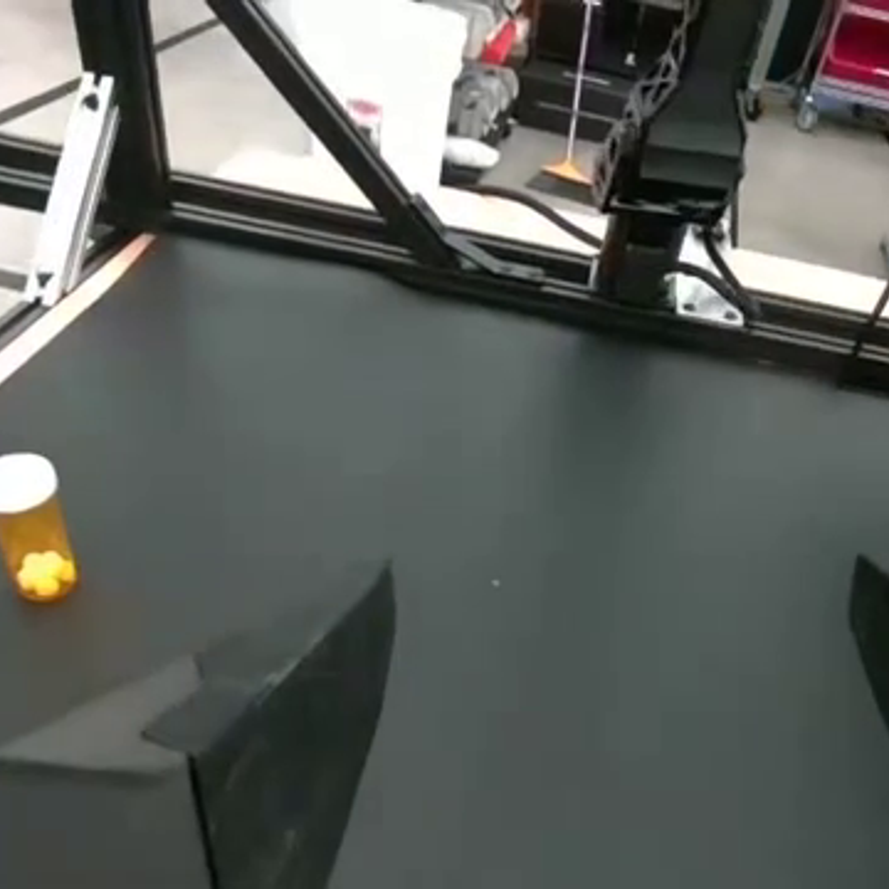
Prompt: Does the white cap at (16, 480) lie closer than 20 cm to the tips of the claw?
A) No
B) Yes
Response: A)

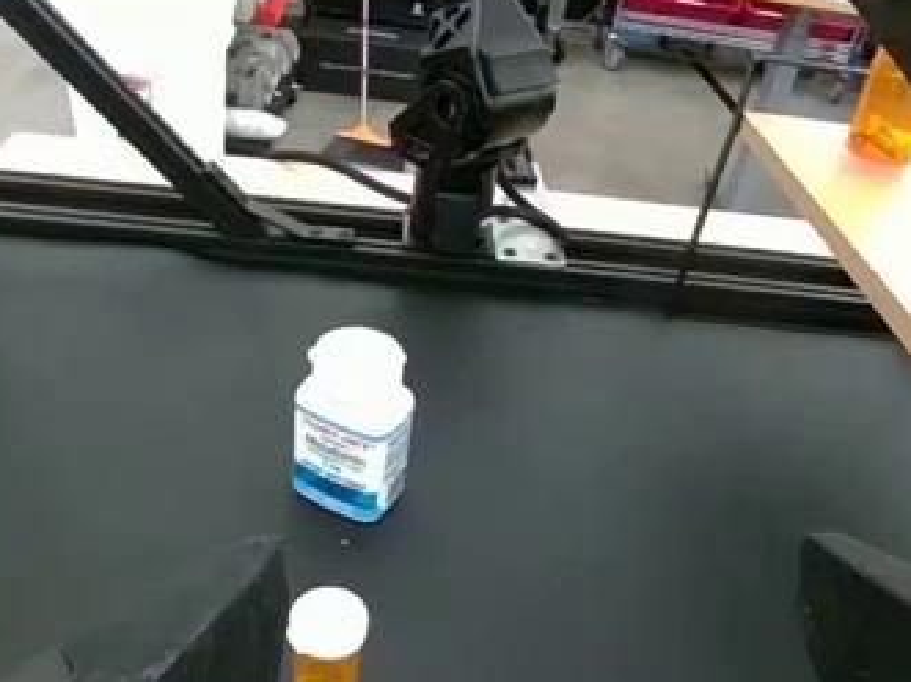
Prompt: Does the white cap at (331, 620) lie closer than 10 cm to the tips of the claw?
A) Yes
B) No
Response: B)

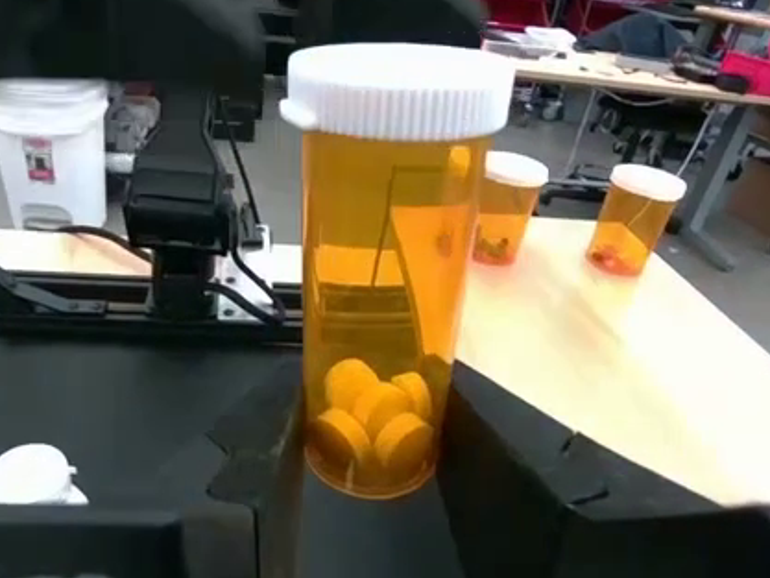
Prompt: Does the white cap at (373, 91) lie closer than 12 cm to the tips of the claw?
A) No
B) Yes
Response: B)

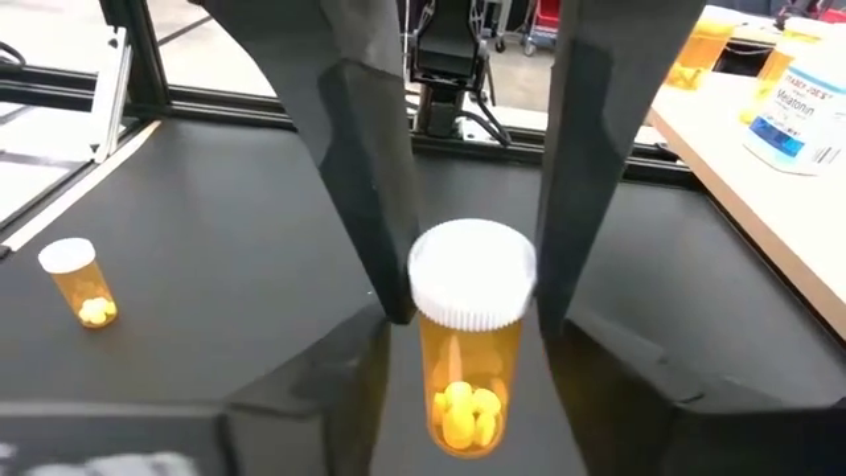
Prompt: Does the white cap at (471, 258) lie closer than 1.2 cm to the tips of the claw?
A) No
B) Yes
Response: A)

